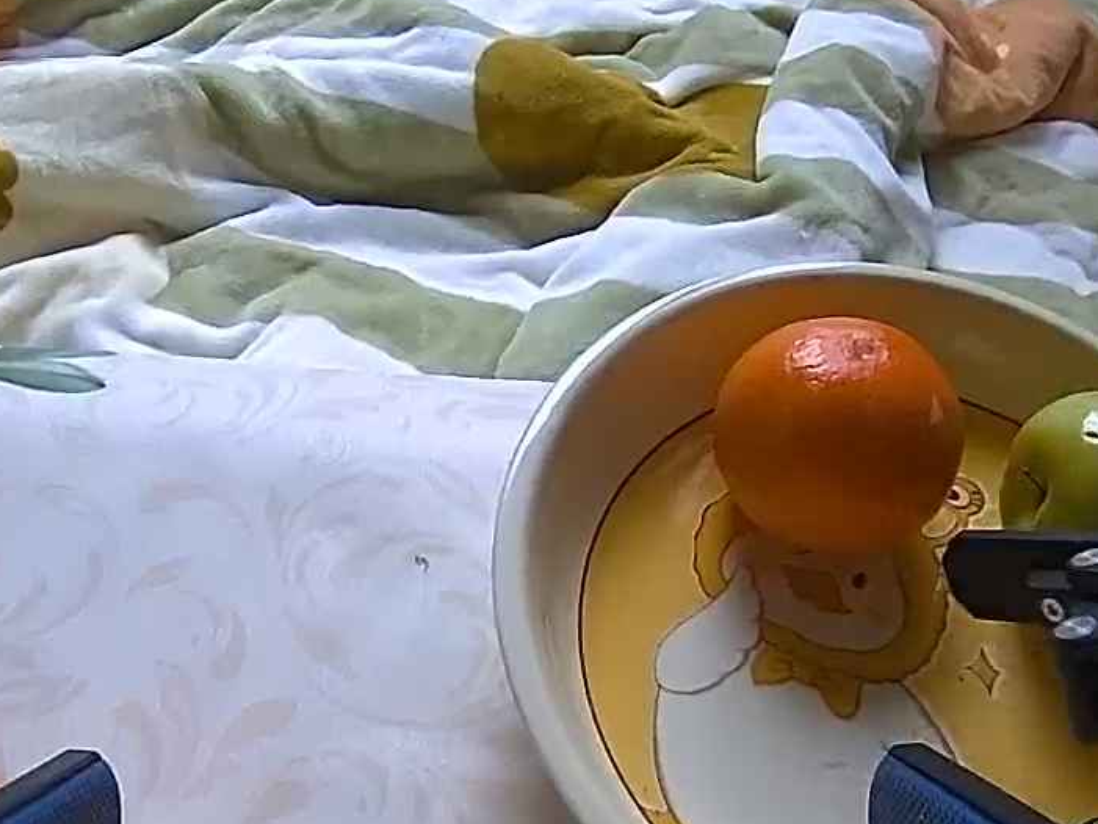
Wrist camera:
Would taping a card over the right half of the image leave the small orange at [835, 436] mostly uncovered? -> no
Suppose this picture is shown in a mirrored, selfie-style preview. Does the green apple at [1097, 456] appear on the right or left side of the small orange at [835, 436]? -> left
